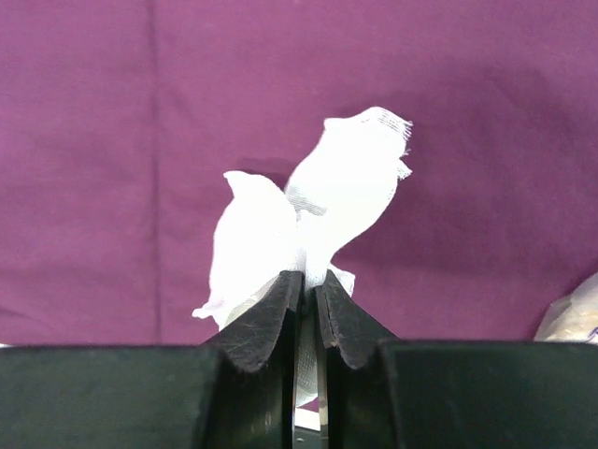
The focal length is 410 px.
### Does the purple cloth at (63, 140) lie beyond 50 centimetres of the camera? If something is missing from the image, reply "skip".
no

### Quick one: depth of the point at (154, 264)? Answer in a sentence.
From the look of it, the point at (154, 264) is 22.0 centimetres from the camera.

